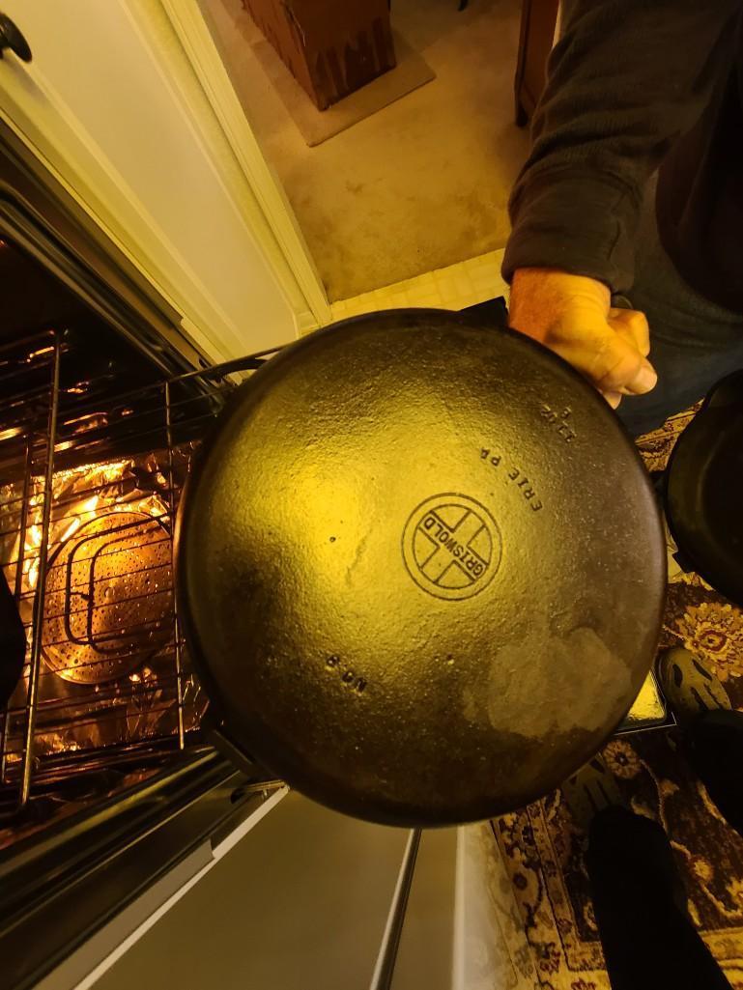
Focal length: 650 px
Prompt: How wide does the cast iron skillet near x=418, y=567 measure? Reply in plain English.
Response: Just about 26.3 cm.

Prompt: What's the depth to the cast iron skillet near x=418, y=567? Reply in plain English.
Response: Around 33.0 cm.

